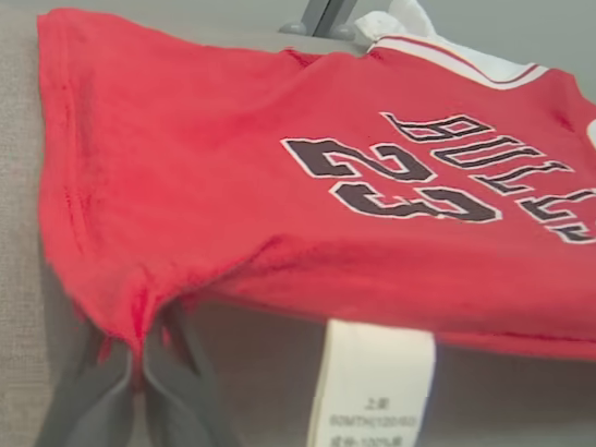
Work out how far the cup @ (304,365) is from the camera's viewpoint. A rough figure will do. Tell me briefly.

I don't see any cup in this image.

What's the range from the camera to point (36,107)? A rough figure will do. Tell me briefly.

The camera is 0.27 m from point (36,107).

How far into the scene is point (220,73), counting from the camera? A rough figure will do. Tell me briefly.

0.34 m.

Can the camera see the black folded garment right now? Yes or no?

no

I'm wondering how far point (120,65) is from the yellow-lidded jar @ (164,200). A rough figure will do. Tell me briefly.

I can't find the yellow-lidded jar in this picture.

